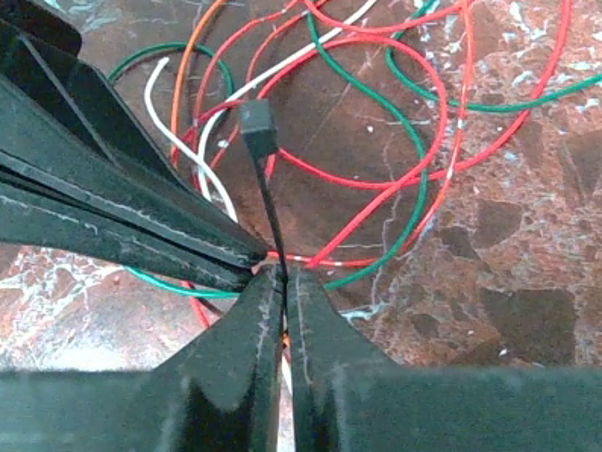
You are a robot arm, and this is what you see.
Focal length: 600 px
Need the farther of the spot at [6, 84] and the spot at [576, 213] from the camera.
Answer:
I think the spot at [576, 213].
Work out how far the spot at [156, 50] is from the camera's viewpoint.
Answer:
Close to 23.7 centimeters.
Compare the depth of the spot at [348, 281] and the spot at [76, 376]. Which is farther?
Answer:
The spot at [348, 281] is deeper.
